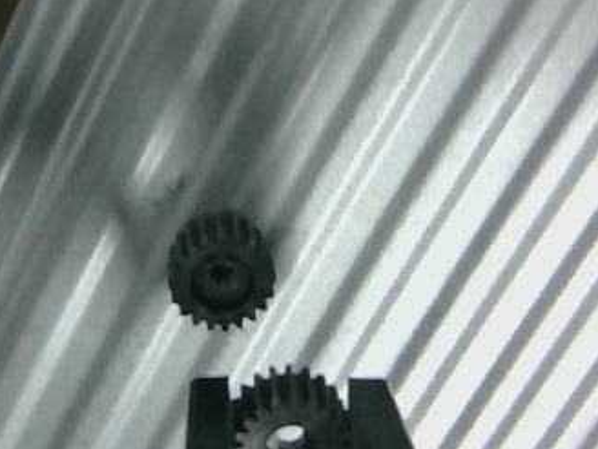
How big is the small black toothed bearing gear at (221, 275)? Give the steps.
True size ≈ 2.2 cm
Opposite edges: (206, 213), (233, 323)
Apparent size = √((233 − 206)² + (323 − 213)²) = 113 px
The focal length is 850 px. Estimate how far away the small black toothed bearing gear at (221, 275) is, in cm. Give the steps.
Depth = focal length × true size / apparent size = 850 × 2.2 / 113 = 16.5 cm
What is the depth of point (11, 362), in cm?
18.3
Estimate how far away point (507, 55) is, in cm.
16.9
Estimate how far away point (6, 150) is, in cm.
17.0
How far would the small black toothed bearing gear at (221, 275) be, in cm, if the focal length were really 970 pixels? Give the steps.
Depth = focal length × true size / apparent size = 970 × 2.2 / 113 = 18.9 cm
